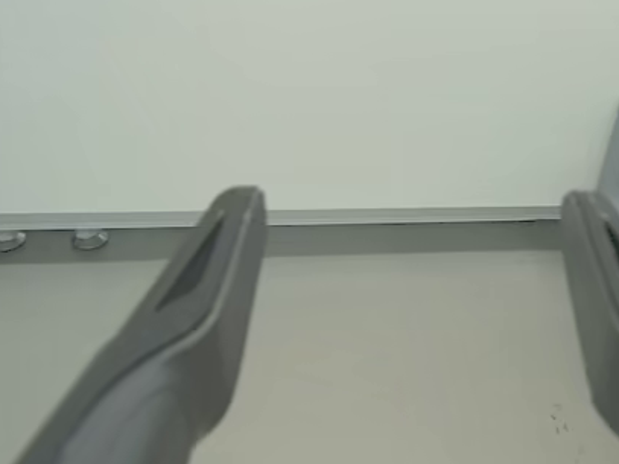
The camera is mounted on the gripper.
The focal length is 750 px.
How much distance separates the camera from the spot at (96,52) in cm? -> 69.5 cm
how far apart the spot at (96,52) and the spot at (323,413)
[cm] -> 39.1 cm
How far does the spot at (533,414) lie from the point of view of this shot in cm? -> 70.4 cm
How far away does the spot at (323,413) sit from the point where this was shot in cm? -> 70.3 cm
